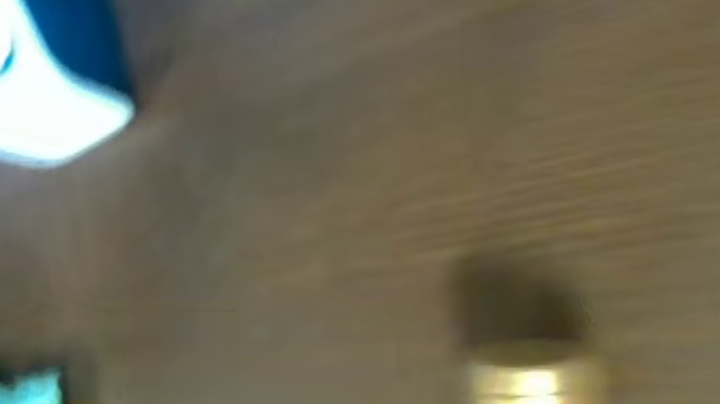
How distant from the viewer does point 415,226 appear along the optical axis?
0.998 ft

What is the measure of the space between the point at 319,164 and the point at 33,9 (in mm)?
167

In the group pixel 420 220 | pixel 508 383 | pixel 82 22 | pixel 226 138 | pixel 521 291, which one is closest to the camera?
pixel 508 383

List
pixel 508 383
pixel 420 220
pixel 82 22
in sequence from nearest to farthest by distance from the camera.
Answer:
pixel 508 383 < pixel 420 220 < pixel 82 22

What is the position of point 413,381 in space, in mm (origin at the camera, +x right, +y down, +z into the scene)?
(24, 80, 303)

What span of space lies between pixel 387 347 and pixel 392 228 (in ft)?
0.17

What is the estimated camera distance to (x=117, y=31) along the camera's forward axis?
41.4cm

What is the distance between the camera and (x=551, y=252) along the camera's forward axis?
0.887 ft

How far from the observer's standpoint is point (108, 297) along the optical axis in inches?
16.57

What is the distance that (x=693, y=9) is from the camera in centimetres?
24.4

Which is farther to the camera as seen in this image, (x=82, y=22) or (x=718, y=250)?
(x=82, y=22)

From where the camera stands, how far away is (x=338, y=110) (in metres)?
0.33

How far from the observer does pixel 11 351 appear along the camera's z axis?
479mm

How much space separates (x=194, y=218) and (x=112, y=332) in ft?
0.33

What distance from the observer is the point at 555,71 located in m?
0.27

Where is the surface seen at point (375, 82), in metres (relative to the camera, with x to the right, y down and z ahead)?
(0.007, -0.052, 0.317)

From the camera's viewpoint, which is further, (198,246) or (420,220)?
(198,246)

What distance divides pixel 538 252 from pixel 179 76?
0.22 metres

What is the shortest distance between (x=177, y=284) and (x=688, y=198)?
0.869 feet

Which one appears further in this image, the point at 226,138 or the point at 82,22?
the point at 82,22

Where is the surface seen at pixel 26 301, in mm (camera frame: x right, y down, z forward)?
(-222, 67, 468)

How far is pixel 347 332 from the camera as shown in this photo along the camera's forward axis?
1.062ft

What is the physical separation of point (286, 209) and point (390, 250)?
62 mm
